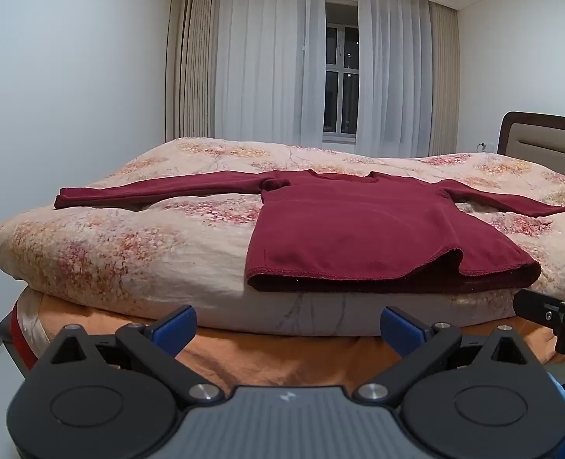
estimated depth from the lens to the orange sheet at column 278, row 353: 275 mm
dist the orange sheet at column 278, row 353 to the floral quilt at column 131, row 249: 206 mm
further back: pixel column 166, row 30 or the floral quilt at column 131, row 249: pixel column 166, row 30
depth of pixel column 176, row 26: 2398 mm
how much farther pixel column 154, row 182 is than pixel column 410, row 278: 269 mm
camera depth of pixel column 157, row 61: 2348 mm
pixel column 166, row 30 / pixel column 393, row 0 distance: 2514 mm
